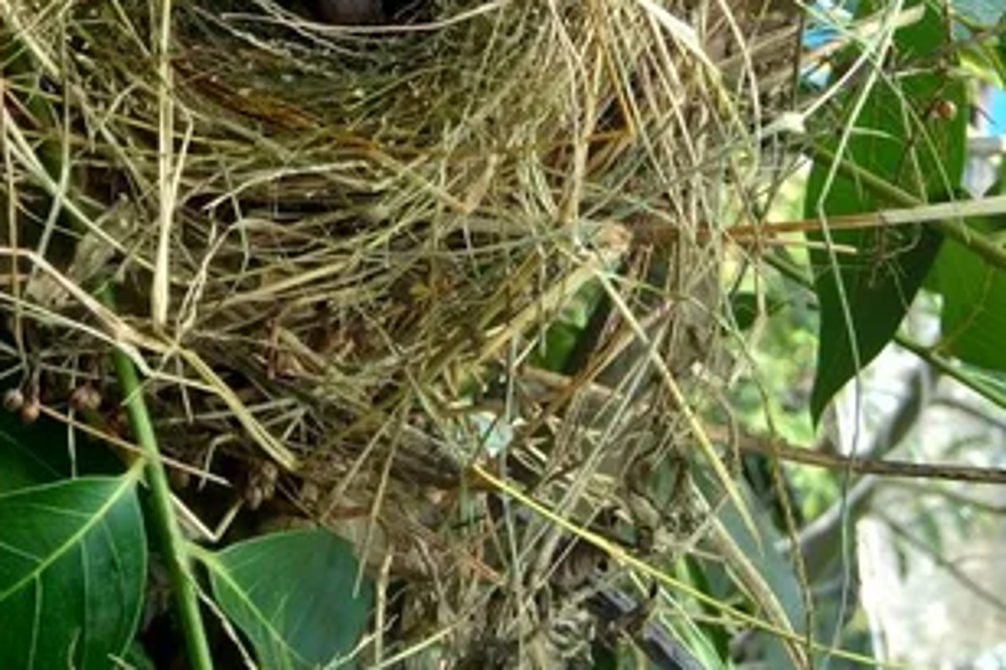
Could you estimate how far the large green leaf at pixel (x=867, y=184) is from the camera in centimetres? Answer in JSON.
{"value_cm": 46.7}
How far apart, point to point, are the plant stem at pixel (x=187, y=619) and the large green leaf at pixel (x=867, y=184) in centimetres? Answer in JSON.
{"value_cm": 12.1}
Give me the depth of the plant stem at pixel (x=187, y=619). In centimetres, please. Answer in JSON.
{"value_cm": 41.8}
